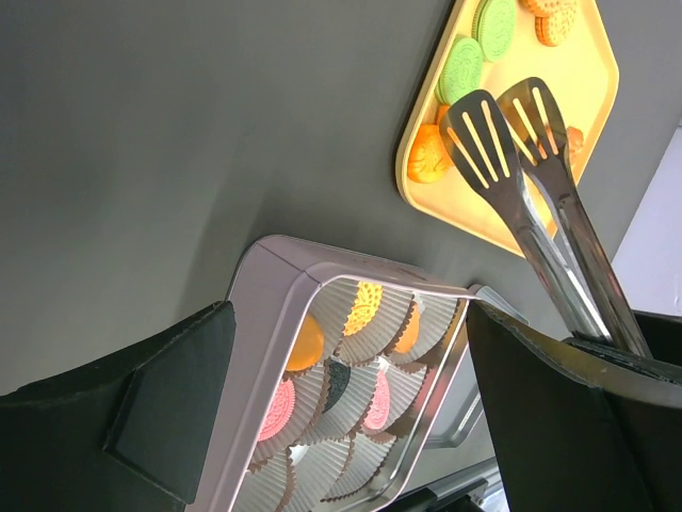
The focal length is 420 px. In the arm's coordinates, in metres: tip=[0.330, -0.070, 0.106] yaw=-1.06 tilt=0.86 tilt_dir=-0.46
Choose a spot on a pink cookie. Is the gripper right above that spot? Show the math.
Pink cookie: at (377, 416)
Spot straight below the gripper: (226, 240)
Gap right in the picture ≈ 0.088 m
Gap up in the picture ≈ -0.160 m
Picture right, in the arm's axes = (cos(yaw), sin(yaw)) = (cos(-1.06), sin(-1.06)) = (0.489, -0.872)
Picture up, in the arm's axes = (-sin(yaw), cos(yaw)) = (0.872, 0.489)
Move = gap right × picture right + gap up × picture up = 0.088 × (0.489, -0.872) + (-0.160) × (0.872, 0.489) = (-0.096, -0.155) m
Goal = tip + move = (0.330, -0.070) + (-0.096, -0.155) = (0.234, -0.225) m
Length of the move = √((-0.096)² + (-0.155)²) = 0.182 m
Lined up (within 0.02 m)? 0.182 ≥ 0.02, so no
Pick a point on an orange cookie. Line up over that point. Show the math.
Orange cookie: at (429, 162)
Spot straight below the gripper: (226, 240)
Gap right in the picture ≈ 0.134 m
Gap up in the picture ≈ 0.022 m
Picture right, in the arm's axes = (cos(yaw), sin(yaw)) = (cos(-1.06), sin(-1.06)) = (0.489, -0.872)
Picture up, in the arm's axes = (-sin(yaw), cos(yaw)) = (0.872, 0.489)
Move = gap right × picture right + gap up × picture up = 0.134 × (0.489, -0.872) + 0.022 × (0.872, 0.489) = (0.085, -0.106) m
Goal = tip + move = (0.330, -0.070) + (0.085, -0.106) = (0.415, -0.176) m
Length of the move = √(0.085² + (-0.106)²) = 0.136 m
Lined up already (within 0.02 m)? 0.136 ≥ 0.02, so no
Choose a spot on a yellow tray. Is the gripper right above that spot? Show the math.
Yellow tray: at (579, 69)
Spot straight below the gripper: (226, 240)
Gap right in the picture ≈ 0.378 m
Gap up in the picture ≈ 0.076 m
Picture right, in the arm's axes = (cos(yaw), sin(yaw)) = (cos(-1.06), sin(-1.06)) = (0.489, -0.872)
Picture up, in the arm's axes = (-sin(yaw), cos(yaw)) = (0.872, 0.489)
Move = gap right × picture right + gap up × picture up = 0.378 × (0.489, -0.872) + 0.076 × (0.872, 0.489) = (0.251, -0.292) m
Goal = tip + move = (0.330, -0.070) + (0.251, -0.292) = (0.581, -0.362) m
Length of the move = √(0.251² + (-0.292)²) = 0.385 m
Lined up (within 0.02 m)? 0.385 ≥ 0.02, so no
